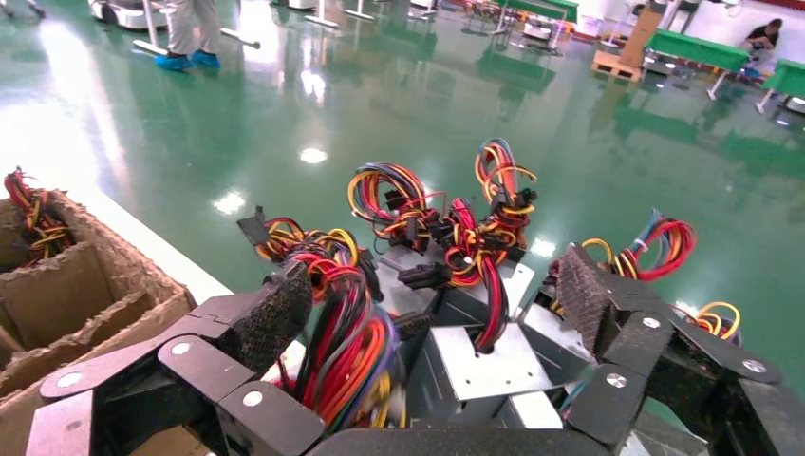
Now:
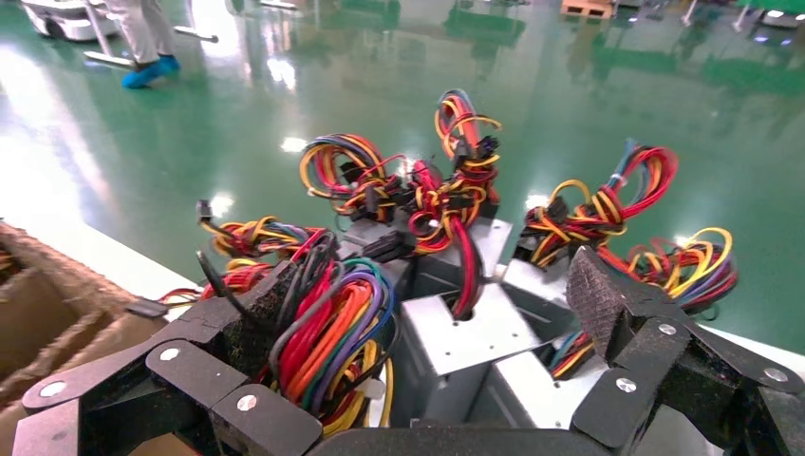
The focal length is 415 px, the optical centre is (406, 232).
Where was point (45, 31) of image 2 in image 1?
[99, 15]
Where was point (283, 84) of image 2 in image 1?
[313, 96]
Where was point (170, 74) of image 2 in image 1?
[209, 72]
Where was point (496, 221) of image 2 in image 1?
[520, 265]
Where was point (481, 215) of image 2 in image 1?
[508, 257]
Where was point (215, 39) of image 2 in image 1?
[257, 45]
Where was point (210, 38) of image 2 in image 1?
[252, 44]
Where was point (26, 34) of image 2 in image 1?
[81, 16]
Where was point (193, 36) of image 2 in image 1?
[236, 40]
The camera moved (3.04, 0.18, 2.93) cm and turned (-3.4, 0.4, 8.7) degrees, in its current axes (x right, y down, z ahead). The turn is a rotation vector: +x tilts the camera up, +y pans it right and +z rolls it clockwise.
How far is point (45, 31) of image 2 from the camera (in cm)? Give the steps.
Match in image 1: (99, 15)
Lens distortion: small
Without the rotation = (99, 15) rotated by (3.4, -0.4, -8.7) degrees = (53, 33)
Shift in x = 53 - 45 = 8 px, too small to triangulate
Depth by eye ≈ 350.6 cm
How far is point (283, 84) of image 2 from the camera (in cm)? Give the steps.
Match in image 1: (313, 96)
Lens distortion: small
Without the rotation = (313, 96) rotated by (3.4, -0.4, -8.7) degrees = (286, 84)
Shift in x = 286 - 283 = 3 px, too small to triangulate
Depth by eye ≈ 303.6 cm
